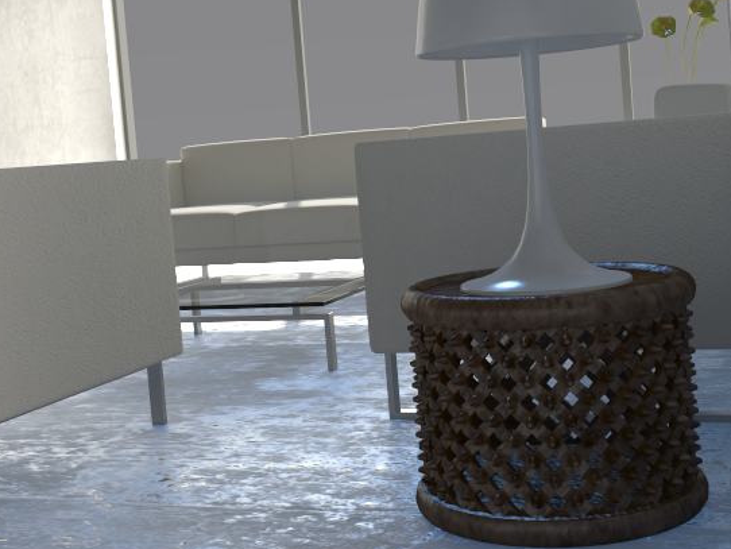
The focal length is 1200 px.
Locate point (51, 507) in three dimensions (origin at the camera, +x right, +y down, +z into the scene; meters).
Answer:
(-0.55, 0.40, 2.09)

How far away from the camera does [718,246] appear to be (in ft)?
7.29

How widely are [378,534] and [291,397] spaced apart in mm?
1082

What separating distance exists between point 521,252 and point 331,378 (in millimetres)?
1307

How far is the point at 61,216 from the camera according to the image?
7.39ft

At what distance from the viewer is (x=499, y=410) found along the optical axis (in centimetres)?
171

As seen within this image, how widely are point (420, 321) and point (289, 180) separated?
3.65 metres

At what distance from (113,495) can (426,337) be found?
71cm

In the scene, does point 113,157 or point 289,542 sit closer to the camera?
point 289,542

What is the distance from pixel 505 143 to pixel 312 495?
79cm

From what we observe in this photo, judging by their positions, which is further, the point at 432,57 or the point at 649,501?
the point at 432,57

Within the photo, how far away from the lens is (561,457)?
1687 millimetres

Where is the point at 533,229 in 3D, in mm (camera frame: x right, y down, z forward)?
(258, -69, 1840)

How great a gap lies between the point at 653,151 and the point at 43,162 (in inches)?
249

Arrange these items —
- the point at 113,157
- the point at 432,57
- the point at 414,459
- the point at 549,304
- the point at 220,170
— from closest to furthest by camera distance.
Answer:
the point at 549,304, the point at 432,57, the point at 414,459, the point at 220,170, the point at 113,157

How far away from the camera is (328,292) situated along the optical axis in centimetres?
332

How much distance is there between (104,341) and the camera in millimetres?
2375

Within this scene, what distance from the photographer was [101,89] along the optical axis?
7.72 meters

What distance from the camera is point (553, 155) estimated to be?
91.0 inches

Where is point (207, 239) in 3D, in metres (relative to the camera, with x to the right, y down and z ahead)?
(-0.65, -0.14, 4.87)

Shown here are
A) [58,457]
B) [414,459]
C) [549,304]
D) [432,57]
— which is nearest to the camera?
[549,304]

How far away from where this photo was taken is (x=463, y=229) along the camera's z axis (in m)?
2.39

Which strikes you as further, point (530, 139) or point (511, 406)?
point (530, 139)
